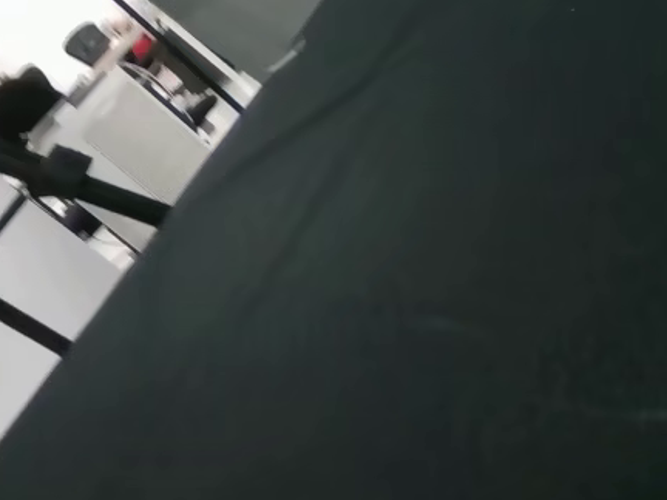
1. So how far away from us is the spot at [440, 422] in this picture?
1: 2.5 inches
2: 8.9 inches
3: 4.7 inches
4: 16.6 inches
2
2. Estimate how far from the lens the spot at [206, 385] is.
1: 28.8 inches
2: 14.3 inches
2
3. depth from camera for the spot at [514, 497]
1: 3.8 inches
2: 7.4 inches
2
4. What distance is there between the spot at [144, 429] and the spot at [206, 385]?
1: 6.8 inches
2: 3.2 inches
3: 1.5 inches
3
